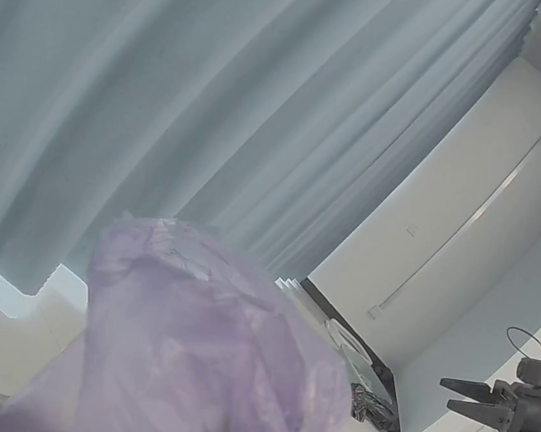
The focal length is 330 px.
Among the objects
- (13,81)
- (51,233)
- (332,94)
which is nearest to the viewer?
(13,81)

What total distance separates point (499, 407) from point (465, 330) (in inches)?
81.00

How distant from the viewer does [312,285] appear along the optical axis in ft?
8.550

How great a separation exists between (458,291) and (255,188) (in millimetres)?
2107

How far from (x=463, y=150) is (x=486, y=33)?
48.26 inches

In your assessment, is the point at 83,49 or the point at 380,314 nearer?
the point at 83,49

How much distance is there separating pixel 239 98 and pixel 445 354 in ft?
6.716

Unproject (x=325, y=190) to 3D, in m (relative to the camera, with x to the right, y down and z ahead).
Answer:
(0.237, -0.109, 1.413)

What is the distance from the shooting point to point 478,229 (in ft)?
7.611

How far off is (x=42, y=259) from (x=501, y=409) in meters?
0.736

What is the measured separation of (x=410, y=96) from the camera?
125.6 centimetres

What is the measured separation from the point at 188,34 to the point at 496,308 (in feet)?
7.373

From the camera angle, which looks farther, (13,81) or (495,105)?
(495,105)

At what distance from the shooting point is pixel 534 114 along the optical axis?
7.382 ft

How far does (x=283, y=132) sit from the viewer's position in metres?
0.849

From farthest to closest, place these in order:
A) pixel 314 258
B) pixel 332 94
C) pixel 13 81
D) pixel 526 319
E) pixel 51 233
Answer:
pixel 314 258 → pixel 526 319 → pixel 332 94 → pixel 51 233 → pixel 13 81

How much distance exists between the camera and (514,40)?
6.117 feet

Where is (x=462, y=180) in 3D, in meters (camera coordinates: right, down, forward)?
(1.493, -0.281, 2.385)

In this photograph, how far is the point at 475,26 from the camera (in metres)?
1.167

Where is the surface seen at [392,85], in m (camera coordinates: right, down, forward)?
(0.414, -0.443, 1.055)

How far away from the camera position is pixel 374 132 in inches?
50.23

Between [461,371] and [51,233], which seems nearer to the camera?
[51,233]

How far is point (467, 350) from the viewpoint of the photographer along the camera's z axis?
1.680 meters
